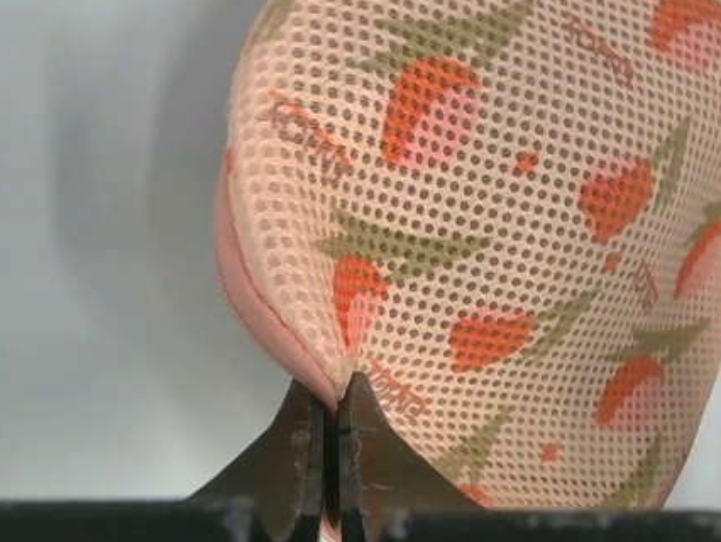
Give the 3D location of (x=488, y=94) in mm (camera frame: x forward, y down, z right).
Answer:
(155, -40, 29)

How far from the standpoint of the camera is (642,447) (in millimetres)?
193

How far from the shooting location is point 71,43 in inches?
5.83

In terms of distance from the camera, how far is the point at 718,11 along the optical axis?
18.8 cm

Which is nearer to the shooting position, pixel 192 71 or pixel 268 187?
pixel 268 187

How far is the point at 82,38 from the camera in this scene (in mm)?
149

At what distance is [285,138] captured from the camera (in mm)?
132

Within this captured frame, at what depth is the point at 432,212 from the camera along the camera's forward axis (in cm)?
15.3

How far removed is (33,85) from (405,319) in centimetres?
9.8

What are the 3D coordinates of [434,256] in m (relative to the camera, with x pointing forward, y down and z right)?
(0.153, -0.003, 0.017)

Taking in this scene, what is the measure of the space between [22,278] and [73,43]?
54 millimetres

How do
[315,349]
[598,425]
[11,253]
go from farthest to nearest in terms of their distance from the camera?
1. [598,425]
2. [11,253]
3. [315,349]

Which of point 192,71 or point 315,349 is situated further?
point 192,71

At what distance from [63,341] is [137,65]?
6.7 cm

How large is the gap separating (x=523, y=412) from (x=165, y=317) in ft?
0.316

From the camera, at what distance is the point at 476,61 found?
0.506 feet

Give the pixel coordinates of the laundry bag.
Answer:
[522, 151]

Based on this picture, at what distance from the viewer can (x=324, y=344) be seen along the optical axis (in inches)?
4.91
